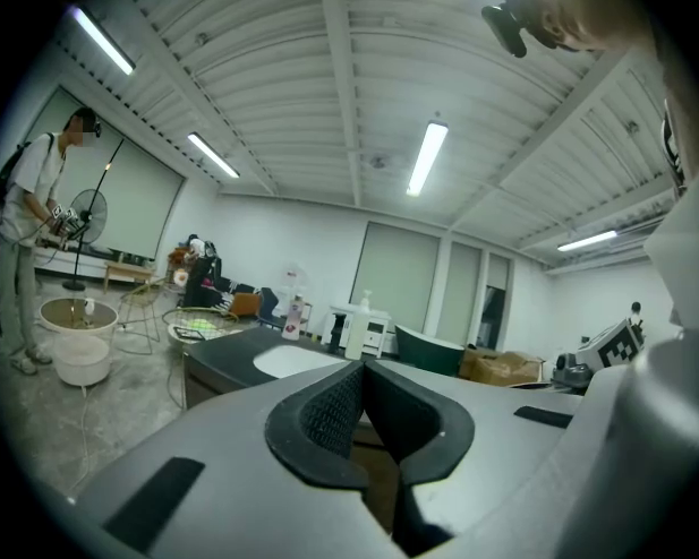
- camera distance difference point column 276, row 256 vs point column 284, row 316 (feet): 2.6
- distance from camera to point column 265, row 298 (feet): 7.4
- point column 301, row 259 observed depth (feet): 11.5
